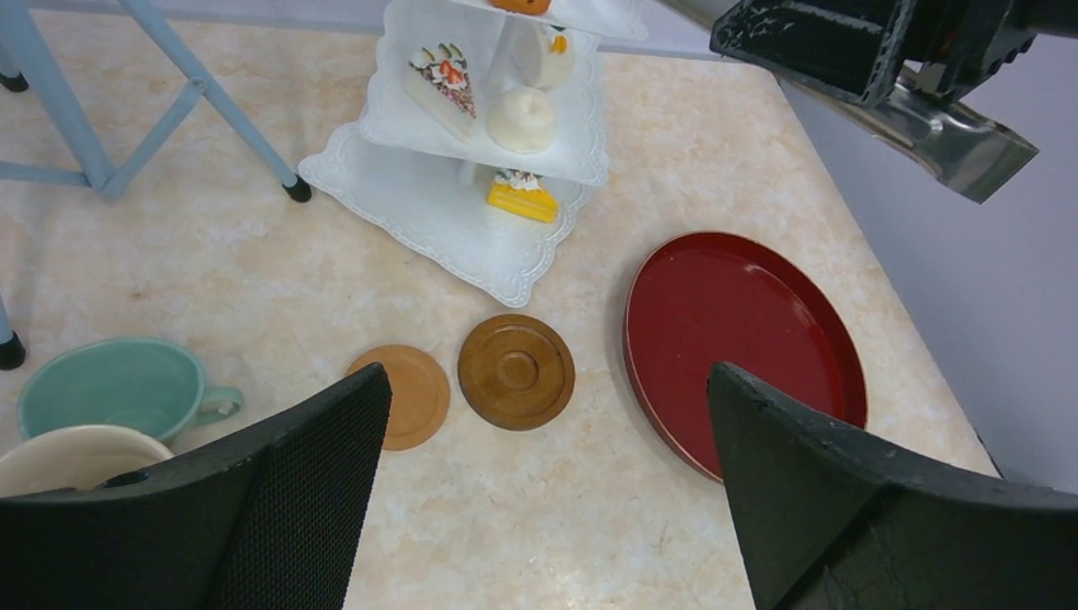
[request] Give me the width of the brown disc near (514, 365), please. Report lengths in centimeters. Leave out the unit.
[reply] 10.9
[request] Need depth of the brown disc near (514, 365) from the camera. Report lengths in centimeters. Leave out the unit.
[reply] 50.7
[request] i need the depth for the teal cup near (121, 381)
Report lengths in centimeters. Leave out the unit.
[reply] 37.5
